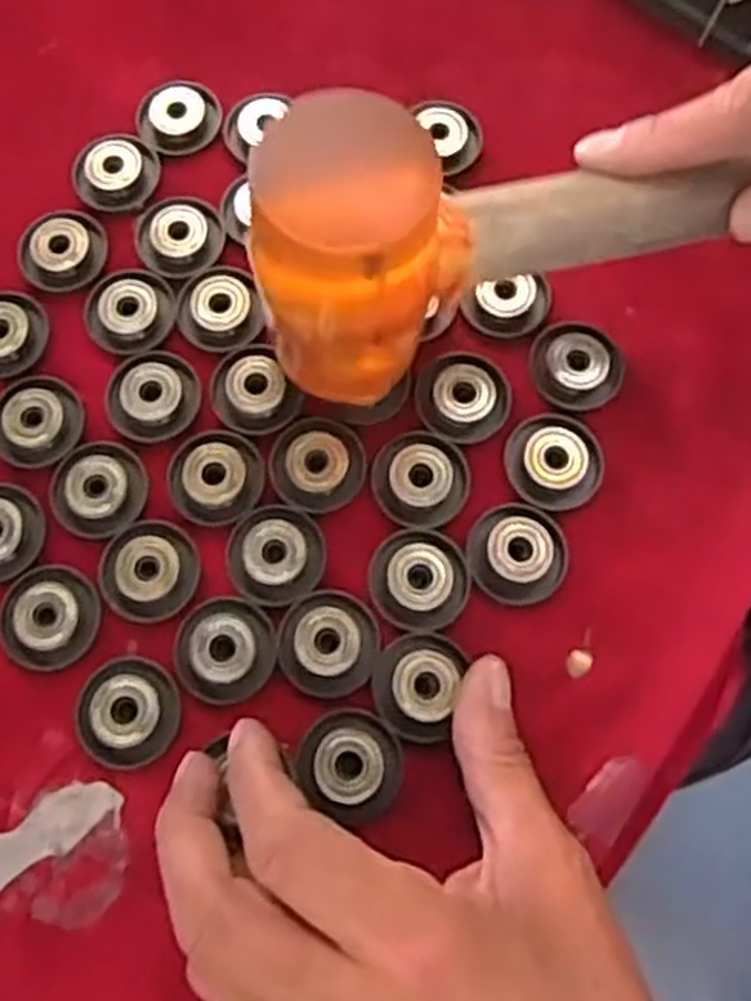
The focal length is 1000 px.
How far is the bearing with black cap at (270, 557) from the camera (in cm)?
33.6
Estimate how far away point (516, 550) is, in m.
0.331
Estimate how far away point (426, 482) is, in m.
0.340
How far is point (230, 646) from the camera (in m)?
0.321
